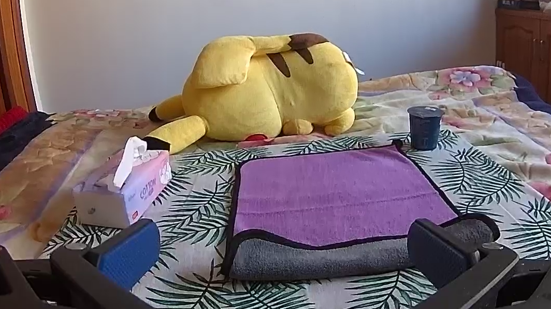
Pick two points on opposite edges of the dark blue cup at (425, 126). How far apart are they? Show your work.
Physical span ≈ 7.9 cm
Endpoints: (425, 106), (425, 150)
Apparent span = 150 − 106 = 44 px
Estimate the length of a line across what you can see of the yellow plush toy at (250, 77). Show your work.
Physical span ≈ 21.5 cm
Endpoints: (246, 36), (256, 134)
Apparent span = √((256 − 246)² + (134 − 36)²) = 99 px
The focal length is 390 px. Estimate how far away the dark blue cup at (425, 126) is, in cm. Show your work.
Depth = focal length × physical span / apparent span = 390 × 7.9 / 44 = 70.0 cm
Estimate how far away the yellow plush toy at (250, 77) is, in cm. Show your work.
Depth = focal length × physical span / apparent span = 390 × 21.5 / 99 = 84.7 cm
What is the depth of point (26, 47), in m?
1.63
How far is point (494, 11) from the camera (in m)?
1.81
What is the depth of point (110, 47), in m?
1.74
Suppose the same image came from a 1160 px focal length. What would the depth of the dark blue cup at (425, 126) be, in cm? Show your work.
Depth = focal length × physical span / apparent span = 1160 × 7.9 / 44 = 208.3 cm
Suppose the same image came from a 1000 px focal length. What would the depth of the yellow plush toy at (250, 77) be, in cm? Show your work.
Depth = focal length × physical span / apparent span = 1000 × 21.5 / 99 = 217.2 cm
